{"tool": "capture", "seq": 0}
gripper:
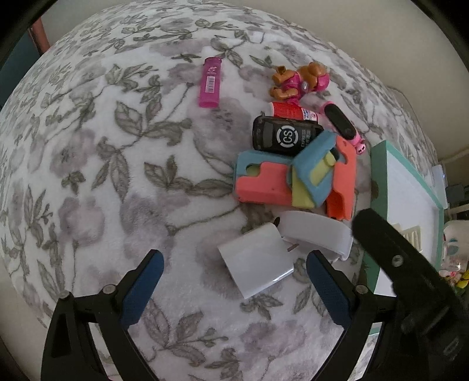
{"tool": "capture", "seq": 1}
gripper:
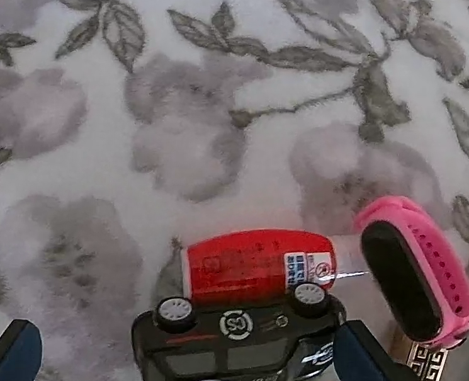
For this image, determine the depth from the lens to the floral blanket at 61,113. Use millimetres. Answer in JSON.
{"answer_mm": 151}

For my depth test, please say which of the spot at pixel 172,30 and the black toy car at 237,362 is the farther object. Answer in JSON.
{"answer": "spot at pixel 172,30"}

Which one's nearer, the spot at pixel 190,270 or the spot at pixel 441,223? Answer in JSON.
{"answer": "spot at pixel 190,270"}

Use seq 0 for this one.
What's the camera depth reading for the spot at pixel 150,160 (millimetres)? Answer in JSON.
{"answer_mm": 141}

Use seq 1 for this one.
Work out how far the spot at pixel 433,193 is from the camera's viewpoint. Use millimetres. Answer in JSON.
{"answer_mm": 163}

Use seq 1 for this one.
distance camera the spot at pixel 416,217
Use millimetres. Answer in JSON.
{"answer_mm": 144}

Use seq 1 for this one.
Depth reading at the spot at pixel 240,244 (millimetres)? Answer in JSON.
{"answer_mm": 128}

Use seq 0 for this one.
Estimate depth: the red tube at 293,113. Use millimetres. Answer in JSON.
{"answer_mm": 151}

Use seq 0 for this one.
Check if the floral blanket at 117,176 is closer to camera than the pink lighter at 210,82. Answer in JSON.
{"answer": true}

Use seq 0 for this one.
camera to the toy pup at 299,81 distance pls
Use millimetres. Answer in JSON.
{"answer_mm": 157}

